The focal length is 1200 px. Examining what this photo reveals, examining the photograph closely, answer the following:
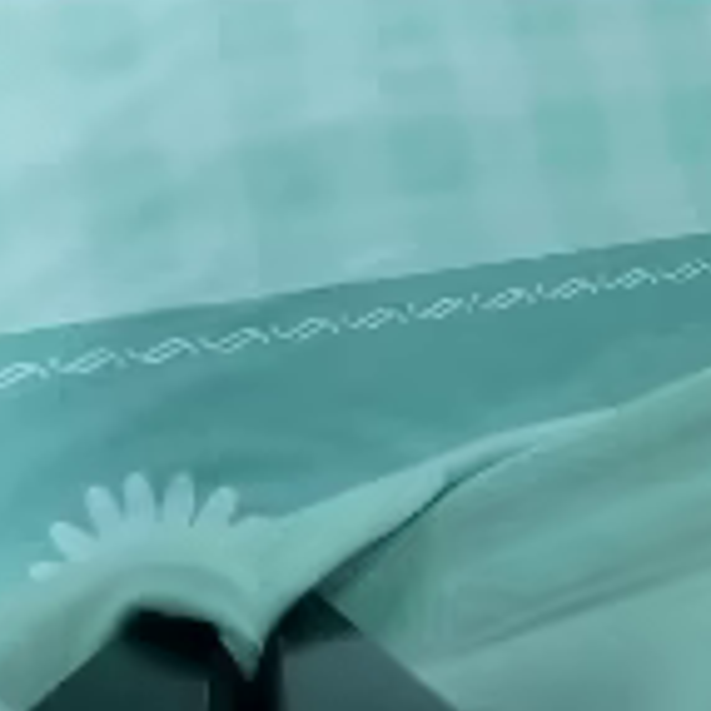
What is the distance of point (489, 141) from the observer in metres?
0.595

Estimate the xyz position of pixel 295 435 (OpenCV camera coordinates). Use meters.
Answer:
(-0.027, 0.036, 0.535)

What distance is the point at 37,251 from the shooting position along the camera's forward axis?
51.7 centimetres

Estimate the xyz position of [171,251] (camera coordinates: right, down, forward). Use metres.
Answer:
(-0.083, -0.047, 0.536)

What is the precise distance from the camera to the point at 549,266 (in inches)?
23.32

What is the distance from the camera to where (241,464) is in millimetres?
525

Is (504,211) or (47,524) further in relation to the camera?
(504,211)

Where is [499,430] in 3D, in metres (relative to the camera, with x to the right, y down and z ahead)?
(0.068, 0.035, 0.568)

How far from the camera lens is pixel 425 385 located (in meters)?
0.560

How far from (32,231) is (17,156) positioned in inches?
1.37

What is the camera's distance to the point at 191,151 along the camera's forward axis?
548 millimetres

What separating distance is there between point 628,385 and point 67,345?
0.886 feet

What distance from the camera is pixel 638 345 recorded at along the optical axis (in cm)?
59.8

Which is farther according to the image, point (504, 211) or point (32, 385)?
point (504, 211)

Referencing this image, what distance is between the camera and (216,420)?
52.5 cm

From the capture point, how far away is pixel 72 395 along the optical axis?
0.508 meters

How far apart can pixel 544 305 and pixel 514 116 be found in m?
0.095

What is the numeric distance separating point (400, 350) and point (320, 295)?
45 mm

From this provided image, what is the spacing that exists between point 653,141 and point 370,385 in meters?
0.200

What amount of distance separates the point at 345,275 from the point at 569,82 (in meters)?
0.159
